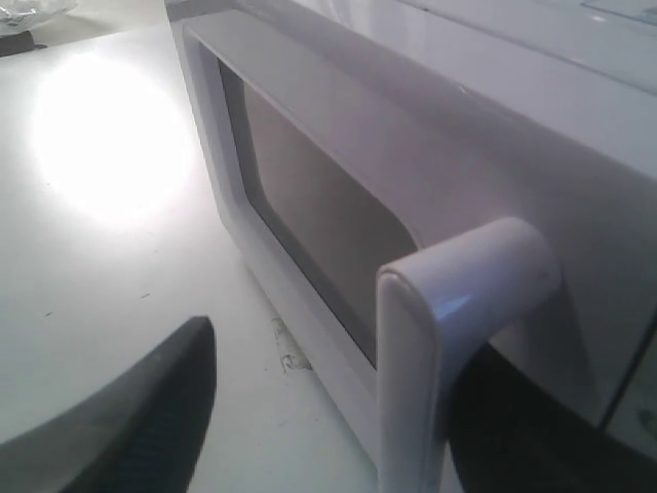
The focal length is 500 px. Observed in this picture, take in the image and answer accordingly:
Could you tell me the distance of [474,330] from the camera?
80 millimetres

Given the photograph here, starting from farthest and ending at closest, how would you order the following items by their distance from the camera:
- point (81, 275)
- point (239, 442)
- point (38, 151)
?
point (38, 151) > point (81, 275) > point (239, 442)

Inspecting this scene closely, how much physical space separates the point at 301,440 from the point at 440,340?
205 millimetres

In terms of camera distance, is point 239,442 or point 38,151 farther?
point 38,151

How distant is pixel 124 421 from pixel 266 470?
0.640 ft

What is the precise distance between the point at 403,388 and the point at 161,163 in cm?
43.2

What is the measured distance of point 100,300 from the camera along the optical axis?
1.146ft

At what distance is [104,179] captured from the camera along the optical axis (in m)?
0.470

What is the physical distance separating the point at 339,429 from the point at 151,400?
0.646ft

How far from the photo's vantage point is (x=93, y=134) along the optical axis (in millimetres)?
539

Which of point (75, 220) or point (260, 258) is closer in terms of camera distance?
point (260, 258)

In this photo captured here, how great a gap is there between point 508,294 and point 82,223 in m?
0.409

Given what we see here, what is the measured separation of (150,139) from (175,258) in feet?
0.647

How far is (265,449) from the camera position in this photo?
0.843 ft

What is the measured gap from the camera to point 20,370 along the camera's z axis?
12.19 inches

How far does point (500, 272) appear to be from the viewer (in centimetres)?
8.1

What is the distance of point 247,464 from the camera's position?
0.827 feet

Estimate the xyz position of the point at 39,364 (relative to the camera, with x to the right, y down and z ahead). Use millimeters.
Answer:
(-176, 85, 312)

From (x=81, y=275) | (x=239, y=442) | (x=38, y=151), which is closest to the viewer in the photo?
(x=239, y=442)

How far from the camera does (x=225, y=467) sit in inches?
9.92

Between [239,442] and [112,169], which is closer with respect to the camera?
[239,442]

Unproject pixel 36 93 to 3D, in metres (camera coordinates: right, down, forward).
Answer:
(-0.360, -0.163, 0.632)

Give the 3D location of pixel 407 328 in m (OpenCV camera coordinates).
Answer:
(0.013, 0.017, 0.084)
